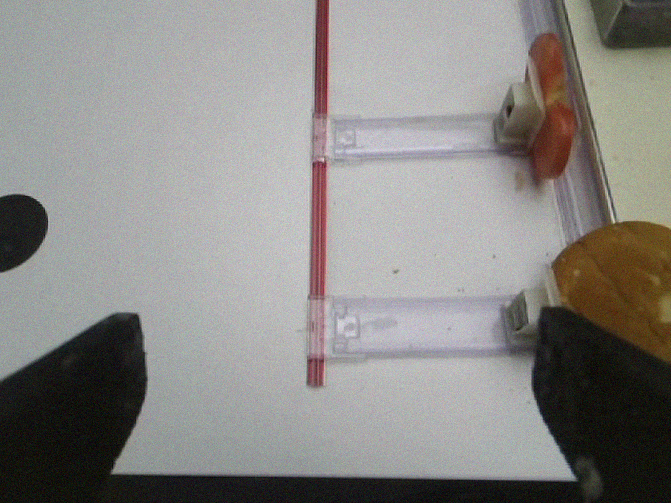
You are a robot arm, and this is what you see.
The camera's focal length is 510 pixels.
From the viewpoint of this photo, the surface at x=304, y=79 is 0.40 metres away.
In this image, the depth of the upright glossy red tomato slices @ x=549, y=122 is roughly 0.31 metres.
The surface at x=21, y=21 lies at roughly 0.45 metres from the camera.
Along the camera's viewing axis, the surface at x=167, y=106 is 0.40 metres out.
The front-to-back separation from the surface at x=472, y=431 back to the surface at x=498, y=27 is 0.12 metres.
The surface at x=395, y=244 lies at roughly 0.34 metres from the camera.
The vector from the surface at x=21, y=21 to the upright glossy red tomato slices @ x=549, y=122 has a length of 0.44 metres.
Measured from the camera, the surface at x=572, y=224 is 0.34 metres away.
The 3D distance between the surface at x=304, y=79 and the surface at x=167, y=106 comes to 0.11 metres.
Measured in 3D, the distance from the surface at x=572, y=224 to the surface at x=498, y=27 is 0.17 metres.
